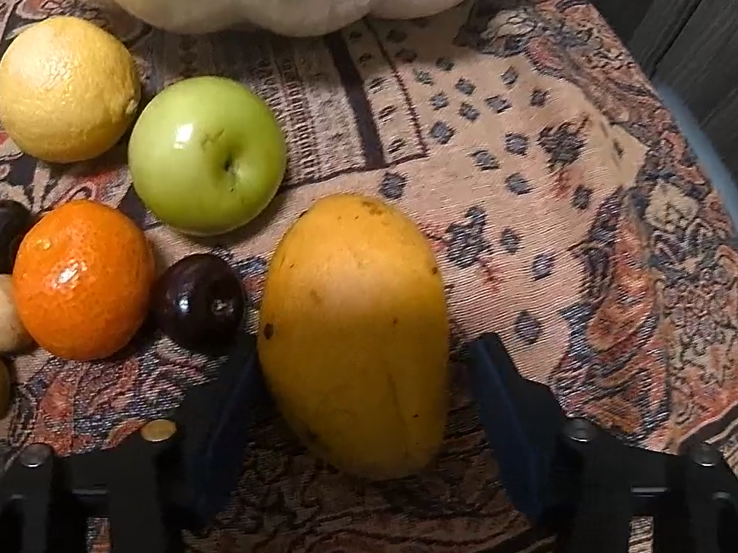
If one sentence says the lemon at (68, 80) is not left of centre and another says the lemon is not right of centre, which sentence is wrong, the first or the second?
The first.
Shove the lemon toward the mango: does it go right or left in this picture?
Right.
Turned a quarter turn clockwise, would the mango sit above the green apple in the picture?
No.
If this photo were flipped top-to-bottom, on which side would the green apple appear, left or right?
Left.
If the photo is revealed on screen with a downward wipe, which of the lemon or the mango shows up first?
The lemon.
